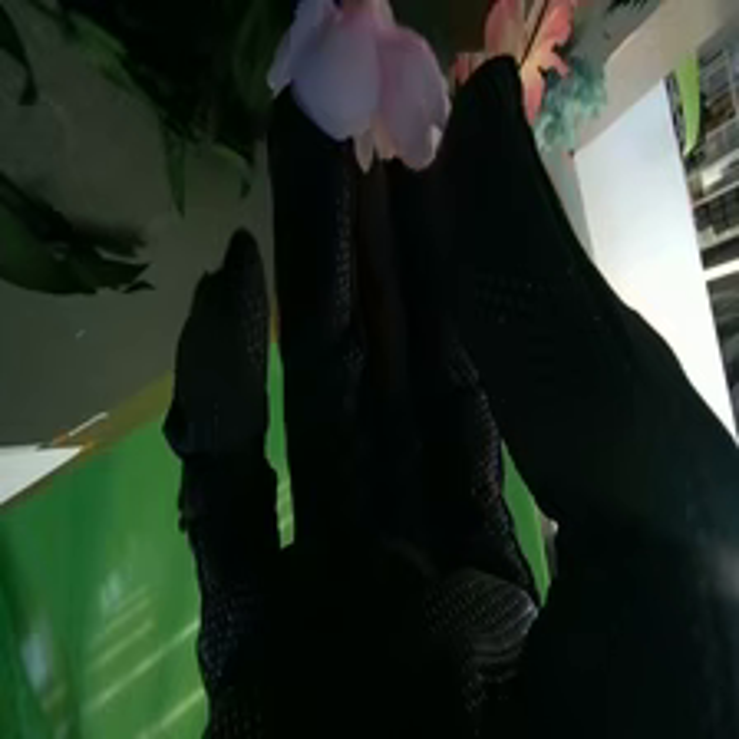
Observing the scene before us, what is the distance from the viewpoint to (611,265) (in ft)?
7.454

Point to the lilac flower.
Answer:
(371, 84)

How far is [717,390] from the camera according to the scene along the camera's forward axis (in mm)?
2008
